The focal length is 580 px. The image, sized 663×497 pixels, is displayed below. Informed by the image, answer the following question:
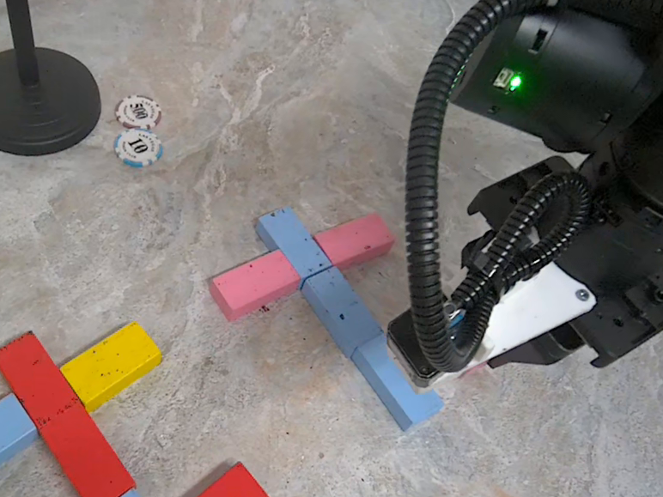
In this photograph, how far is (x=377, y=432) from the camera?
39.0 centimetres

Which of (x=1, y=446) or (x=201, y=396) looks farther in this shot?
(x=201, y=396)

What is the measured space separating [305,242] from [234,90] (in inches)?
7.18

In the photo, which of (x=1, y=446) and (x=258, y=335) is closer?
(x=1, y=446)

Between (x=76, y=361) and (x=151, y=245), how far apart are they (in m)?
0.11

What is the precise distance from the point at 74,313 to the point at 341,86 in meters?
0.34

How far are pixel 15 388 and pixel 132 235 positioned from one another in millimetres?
147

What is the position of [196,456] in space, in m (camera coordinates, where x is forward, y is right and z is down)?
(0.339, -0.085, 0.122)

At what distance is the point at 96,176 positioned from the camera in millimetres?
446

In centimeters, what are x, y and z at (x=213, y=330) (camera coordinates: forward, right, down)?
(39.6, -8.5, 5.5)

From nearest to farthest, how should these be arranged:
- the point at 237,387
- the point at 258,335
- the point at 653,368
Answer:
the point at 237,387 < the point at 258,335 < the point at 653,368

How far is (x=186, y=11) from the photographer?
23.71 inches

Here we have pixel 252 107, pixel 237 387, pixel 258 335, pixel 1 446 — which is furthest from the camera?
pixel 252 107

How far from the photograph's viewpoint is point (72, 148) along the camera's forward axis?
1.496ft

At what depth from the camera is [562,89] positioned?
0.25 meters

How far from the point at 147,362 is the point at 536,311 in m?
0.22

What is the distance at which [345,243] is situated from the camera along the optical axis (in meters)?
0.46

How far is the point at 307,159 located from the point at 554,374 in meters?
0.25

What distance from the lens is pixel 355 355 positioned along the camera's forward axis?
1.353 ft

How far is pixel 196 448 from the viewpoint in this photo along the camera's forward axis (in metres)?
0.34

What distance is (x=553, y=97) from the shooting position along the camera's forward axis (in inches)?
9.89

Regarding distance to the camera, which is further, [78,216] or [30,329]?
[78,216]

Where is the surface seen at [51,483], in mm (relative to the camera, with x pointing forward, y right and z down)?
(301, -165, 130)
